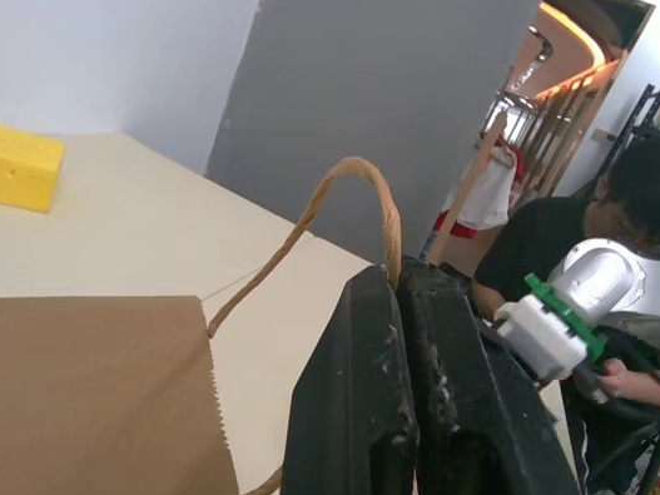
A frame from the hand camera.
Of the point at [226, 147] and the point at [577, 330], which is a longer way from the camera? the point at [226, 147]
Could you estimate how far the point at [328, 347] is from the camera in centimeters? 7.0cm
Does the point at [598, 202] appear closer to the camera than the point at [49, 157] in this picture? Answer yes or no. no
